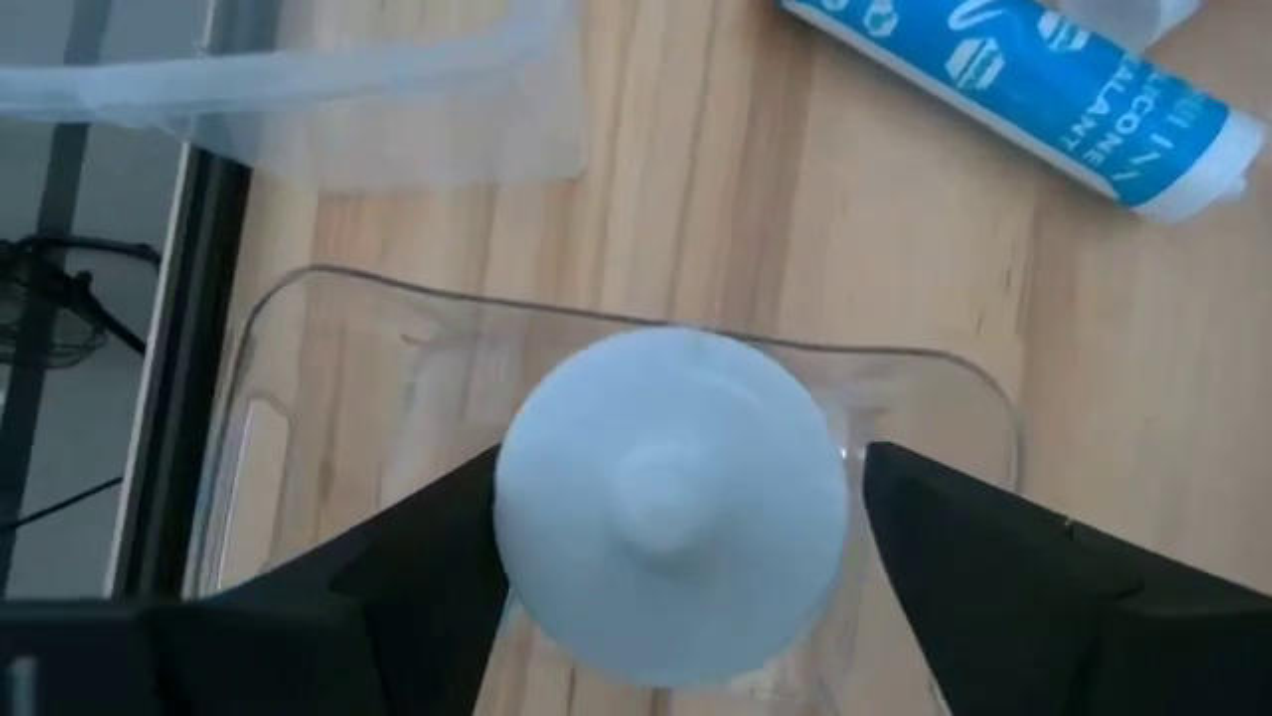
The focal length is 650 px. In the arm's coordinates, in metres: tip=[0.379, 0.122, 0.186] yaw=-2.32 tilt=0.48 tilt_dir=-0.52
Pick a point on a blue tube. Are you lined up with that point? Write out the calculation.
Blue tube: pixel (1064, 90)
Spot straight below the gripper: (700, 476)
Offset right in the image ≈ 0.142 m
Offset up in the image ≈ 0.144 m
Image right, in the arm's axes = (cos(yaw), sin(yaw)) = (cos(-2.32), sin(-2.32)) = (-0.681, -0.732)
Image up, in the arm's axes = (-sin(yaw), cos(yaw)) = (0.732, -0.681)
Move = offset right × image right + offset up × image up = 0.142 × (-0.681, -0.732) + 0.144 × (0.732, -0.681) = (0.009, -0.202) m
New position = tip + move = (0.379, 0.122) + (0.009, -0.202) = (0.388, -0.080) m
Distance to move = √(0.009² + (-0.202)²) = 0.202 m
Lined up (within 0.02 m)? 0.202 ≥ 0.02, so no
